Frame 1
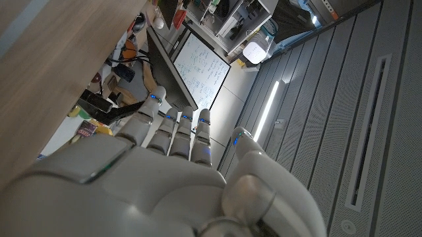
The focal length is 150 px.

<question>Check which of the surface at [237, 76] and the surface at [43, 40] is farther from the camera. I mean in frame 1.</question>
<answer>the surface at [237, 76]</answer>
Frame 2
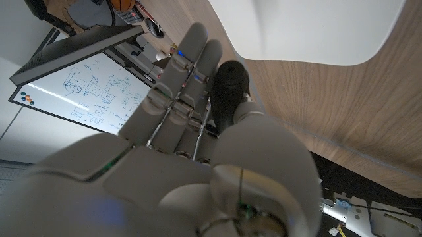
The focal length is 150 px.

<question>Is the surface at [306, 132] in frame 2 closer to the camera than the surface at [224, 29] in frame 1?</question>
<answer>yes</answer>
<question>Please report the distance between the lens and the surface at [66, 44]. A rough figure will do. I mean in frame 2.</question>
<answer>roughly 0.5 meters</answer>
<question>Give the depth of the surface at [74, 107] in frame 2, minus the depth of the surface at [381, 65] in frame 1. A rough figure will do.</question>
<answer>0.3 meters</answer>
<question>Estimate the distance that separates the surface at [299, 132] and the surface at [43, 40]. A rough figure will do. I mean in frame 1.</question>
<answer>roughly 1.8 meters</answer>
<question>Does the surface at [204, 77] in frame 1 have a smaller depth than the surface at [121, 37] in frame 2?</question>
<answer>no</answer>
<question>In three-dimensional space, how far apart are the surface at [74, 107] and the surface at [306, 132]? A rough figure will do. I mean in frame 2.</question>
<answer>roughly 2.1 meters</answer>
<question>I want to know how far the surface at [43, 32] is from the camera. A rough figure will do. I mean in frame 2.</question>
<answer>roughly 1.3 meters</answer>
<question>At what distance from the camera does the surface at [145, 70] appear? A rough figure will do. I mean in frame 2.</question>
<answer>roughly 2.0 meters</answer>
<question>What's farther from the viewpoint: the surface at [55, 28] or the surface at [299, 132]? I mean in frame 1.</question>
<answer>the surface at [299, 132]</answer>
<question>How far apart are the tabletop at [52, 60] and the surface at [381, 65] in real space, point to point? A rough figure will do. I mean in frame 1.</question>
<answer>roughly 2.0 meters</answer>
